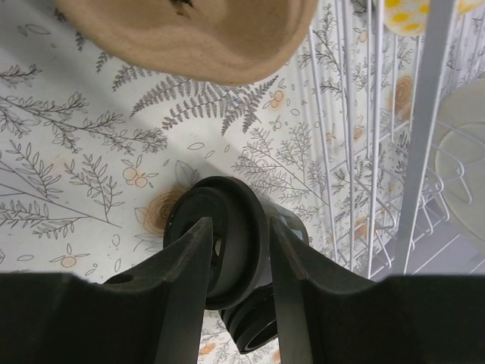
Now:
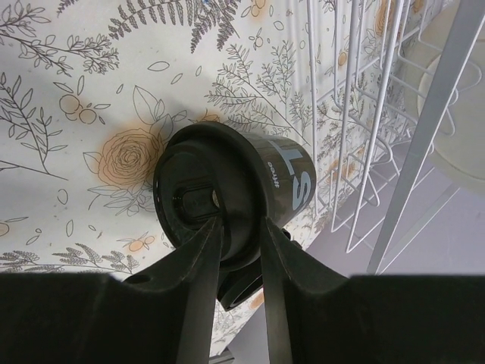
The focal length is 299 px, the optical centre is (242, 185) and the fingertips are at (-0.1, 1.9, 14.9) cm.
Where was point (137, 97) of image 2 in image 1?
[178, 168]
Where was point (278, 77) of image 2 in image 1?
[296, 150]
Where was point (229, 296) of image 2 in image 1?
[244, 339]
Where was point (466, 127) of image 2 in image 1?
[481, 198]
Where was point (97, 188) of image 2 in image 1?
[141, 235]
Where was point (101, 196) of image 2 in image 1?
[144, 242]
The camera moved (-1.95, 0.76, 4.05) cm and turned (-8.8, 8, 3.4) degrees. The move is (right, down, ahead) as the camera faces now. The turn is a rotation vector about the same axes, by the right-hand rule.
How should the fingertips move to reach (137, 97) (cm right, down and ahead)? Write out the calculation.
In image 1: (178, 168)
Lens distortion: small
With the camera's turn undone = (178, 168) rotated by (8.8, -8, -3.4) degrees = (128, 125)
Disparity in y = 125 − 97 = 28 px
Pixels from centre = 125 − 185 = -60 px
Depth = (focal length × move down − pixels from centre × move ahead) / disparity = (299 × 0.76 − (-60) × 4.05) / 28 = (227.24 − (-243)) / 28 = 470.24 / 28 = 16.8 cm
Right of the camera = (x − centre x) × depth / focal length = (137 − 242) × 16.8 / 299 = -5.9 cm
Down from the camera = (y − centre y) × depth / focal length = (97 − 185) × 16.8 / 299 = -4.9 cm
From the fingertips = (right, down, depth) − fingertips = (-5.9, -4.9, 16.8) − (-0.1, 1.9, 14.9) = (-5.8, -6.8, 1.9) cm
Between the fingers? no
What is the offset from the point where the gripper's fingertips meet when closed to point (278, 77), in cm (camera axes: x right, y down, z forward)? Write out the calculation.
In image 1: (296, 150)
Lens distortion: small
With the camera's turn undone = (296, 150) rotated by (8.8, -8, -3.4) degrees = (251, 101)
Disparity in x = 251 − 278 = -27 px
Pixels from centre = 251 − 242 = 9 px
Depth = (focal length × move right − pixels from centre × move ahead) / disparity = (299 × (-1.95) − 9 × 4.05) / (-27) = (-583.05 − 36.45) / (-27) = -619.5 / (-27) = 22.9 cm
Right of the camera = (x − centre x) × depth / focal length = (278 − 242) × 22.9 / 299 = 2.8 cm
Down from the camera = (y − centre y) × depth / focal length = (77 − 185) × 22.9 / 299 = -8.3 cm
From the fingertips = (right, down, depth) − fingertips = (2.8, -8.3, 22.9) − (-0.1, 1.9, 14.9) = (2.9, -10.2, 8.0) cm
Between the fingers? no
